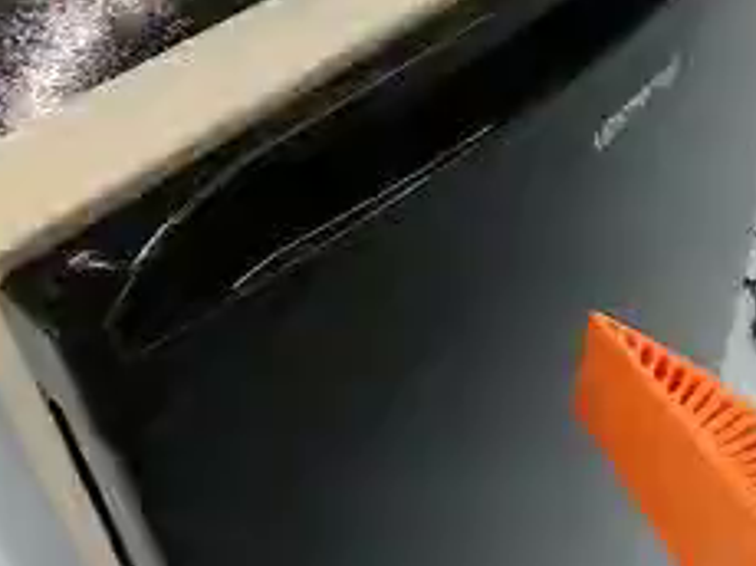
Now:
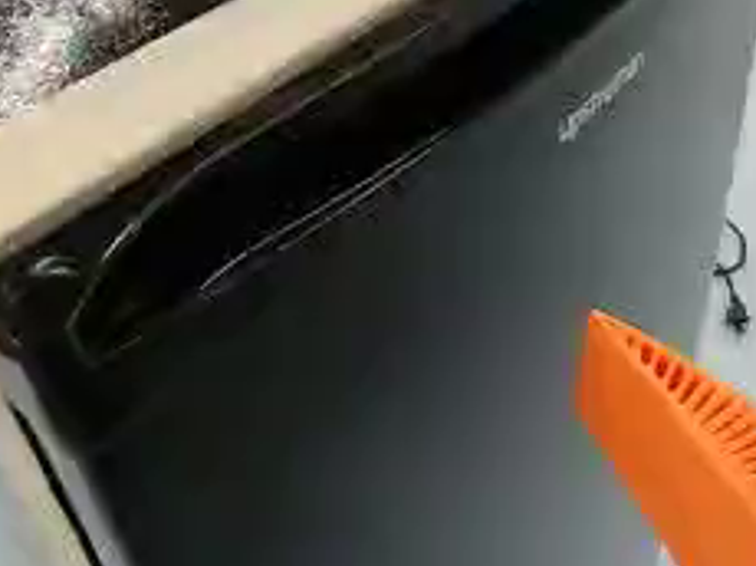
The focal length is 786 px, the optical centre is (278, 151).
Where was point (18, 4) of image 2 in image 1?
[53, 0]
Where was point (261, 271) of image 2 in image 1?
[294, 270]
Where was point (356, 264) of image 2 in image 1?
[388, 266]
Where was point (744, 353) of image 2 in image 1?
out of view
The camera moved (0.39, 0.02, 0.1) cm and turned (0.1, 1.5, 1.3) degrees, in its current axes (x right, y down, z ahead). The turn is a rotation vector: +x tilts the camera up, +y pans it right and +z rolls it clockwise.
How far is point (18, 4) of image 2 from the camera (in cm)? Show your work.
Match in image 1: (53, 0)
Lens distortion: small
Corrected for the turn = (53, 0) rotated by (-0.1, -1.5, -1.3) degrees = (27, 6)
Disparity in x = 27 - 18 = 9 px, too small to triangulate
Estimated depth: about 31.8 cm
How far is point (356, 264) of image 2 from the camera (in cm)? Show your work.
Match in image 1: (388, 266)
Lens distortion: small
Corrected for the turn = (388, 266) rotated by (-0.1, -1.5, -1.3) degrees = (370, 265)
Disparity in x = 370 - 356 = 14 px
Pixels from centre = 370 - 278 = 92 px
Depth = (focal length * move right - pixels from centre * move ahead) / disparity = (786 * 0.39 - 92 * 0.1) / 14 = (306.54 - 9.2) / 14 = 297.34 / 14 = 21.2 cm
